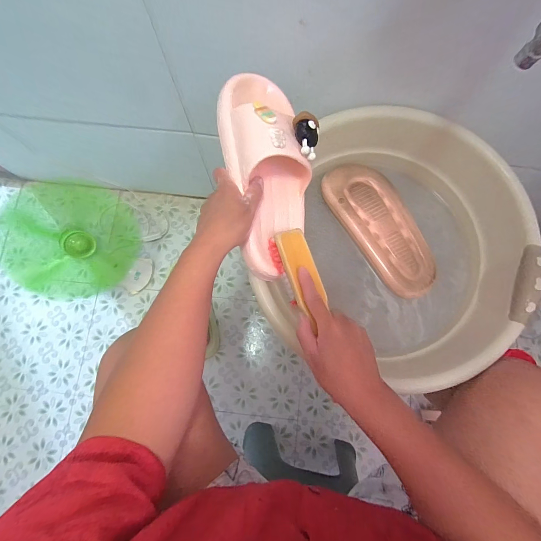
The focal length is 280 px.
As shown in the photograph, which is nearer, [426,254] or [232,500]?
[232,500]

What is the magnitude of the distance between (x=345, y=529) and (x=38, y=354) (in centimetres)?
88.1

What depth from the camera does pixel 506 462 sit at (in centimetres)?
30.3

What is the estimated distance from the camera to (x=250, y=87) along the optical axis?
1.170 feet

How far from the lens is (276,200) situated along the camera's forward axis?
1.245 feet

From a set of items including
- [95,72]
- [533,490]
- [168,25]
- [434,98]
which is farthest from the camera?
[95,72]

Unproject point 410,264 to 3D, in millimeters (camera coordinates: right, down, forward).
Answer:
(236, -11, 470)

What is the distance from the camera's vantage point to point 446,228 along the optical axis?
51.4cm

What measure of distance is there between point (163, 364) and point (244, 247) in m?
0.17

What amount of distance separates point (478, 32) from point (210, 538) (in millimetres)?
585

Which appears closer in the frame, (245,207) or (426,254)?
(245,207)

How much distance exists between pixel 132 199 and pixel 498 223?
0.90m

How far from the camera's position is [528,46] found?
0.21 metres

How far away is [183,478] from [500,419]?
0.36 meters

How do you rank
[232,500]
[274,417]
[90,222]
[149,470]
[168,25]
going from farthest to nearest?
1. [90,222]
2. [274,417]
3. [168,25]
4. [232,500]
5. [149,470]

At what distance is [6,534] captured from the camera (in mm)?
171

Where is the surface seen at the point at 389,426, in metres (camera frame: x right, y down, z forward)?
(0.110, 0.144, 0.258)

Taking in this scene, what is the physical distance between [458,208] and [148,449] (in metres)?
0.58

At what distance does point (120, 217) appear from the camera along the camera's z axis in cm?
85.2

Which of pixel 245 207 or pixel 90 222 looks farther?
pixel 90 222

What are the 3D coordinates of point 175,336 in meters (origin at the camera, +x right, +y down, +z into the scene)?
(-0.090, 0.063, 0.265)

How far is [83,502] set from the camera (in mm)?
188

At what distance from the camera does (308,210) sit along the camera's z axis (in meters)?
0.52
